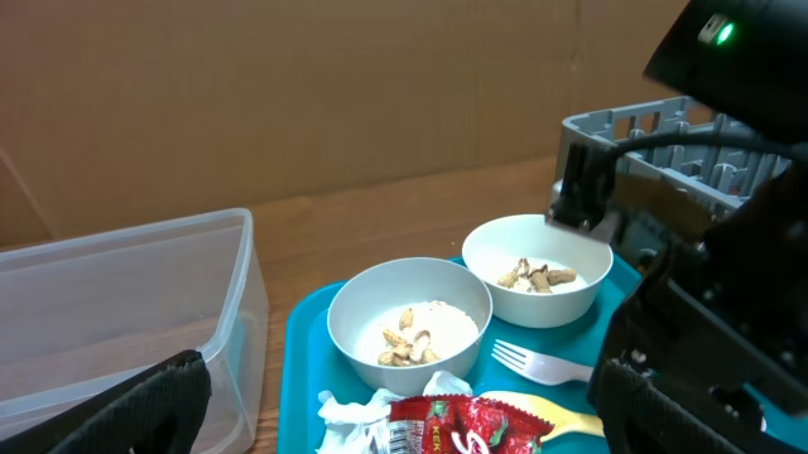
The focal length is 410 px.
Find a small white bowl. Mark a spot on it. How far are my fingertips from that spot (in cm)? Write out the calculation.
Where the fingertips would meet: pixel (400, 373), depth ≈ 9.5 cm
Small white bowl: pixel (514, 237), depth ≈ 39.1 cm
Ahead = object depth - fingertip depth = 39.1 - 9.5 = 29.6 cm
Right of the fingertips ≈ 10.5 cm
Down from the fingertips ≈ -2.5 cm
Straight-line distance = √(ahead² + right² + down²) = √(29.6² + 10.5² + (-2.5)²) = 31.5 cm
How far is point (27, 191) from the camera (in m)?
0.563
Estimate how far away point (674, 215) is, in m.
0.202
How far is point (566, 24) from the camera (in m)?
0.553
